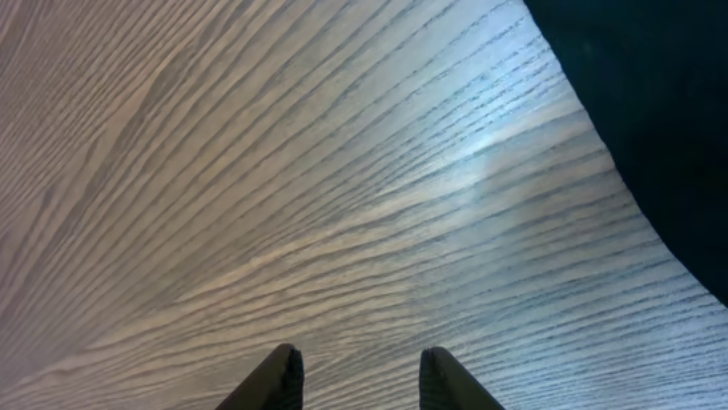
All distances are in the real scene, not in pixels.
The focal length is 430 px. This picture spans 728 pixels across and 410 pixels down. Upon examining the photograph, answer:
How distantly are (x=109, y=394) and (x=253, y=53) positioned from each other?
332 millimetres

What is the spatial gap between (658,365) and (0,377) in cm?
59.5

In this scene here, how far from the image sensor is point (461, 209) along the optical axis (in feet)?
0.64

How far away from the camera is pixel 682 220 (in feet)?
0.50

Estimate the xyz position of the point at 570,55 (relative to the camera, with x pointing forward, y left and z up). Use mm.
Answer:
(153, -73, 53)

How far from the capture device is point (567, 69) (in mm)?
158

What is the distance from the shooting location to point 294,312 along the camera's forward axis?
9.96 inches

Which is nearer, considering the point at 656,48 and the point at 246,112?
the point at 656,48

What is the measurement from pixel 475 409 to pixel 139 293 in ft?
1.01

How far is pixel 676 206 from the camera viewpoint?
0.502 feet

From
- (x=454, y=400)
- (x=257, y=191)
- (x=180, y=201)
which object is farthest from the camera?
(x=180, y=201)

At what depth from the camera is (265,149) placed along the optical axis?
23.0 centimetres

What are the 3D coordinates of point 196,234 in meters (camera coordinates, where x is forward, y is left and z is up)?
(0.269, 0.105, -0.019)

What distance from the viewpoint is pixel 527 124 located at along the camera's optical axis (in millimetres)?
174

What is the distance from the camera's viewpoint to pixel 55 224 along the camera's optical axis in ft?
1.09

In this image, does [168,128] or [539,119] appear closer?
[539,119]

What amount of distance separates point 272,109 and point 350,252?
0.275 feet

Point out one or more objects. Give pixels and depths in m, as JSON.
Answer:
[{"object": "black garment", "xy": [683, 107], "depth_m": 0.141}]
